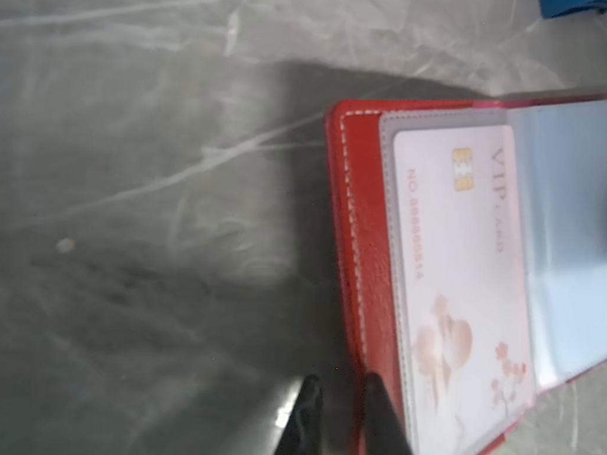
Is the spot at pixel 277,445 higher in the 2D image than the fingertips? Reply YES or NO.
NO
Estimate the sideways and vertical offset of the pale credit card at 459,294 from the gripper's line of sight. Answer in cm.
right by 3.1 cm / up by 0.6 cm
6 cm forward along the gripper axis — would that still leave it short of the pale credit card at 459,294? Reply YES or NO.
NO
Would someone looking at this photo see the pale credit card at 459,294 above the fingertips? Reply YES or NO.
YES
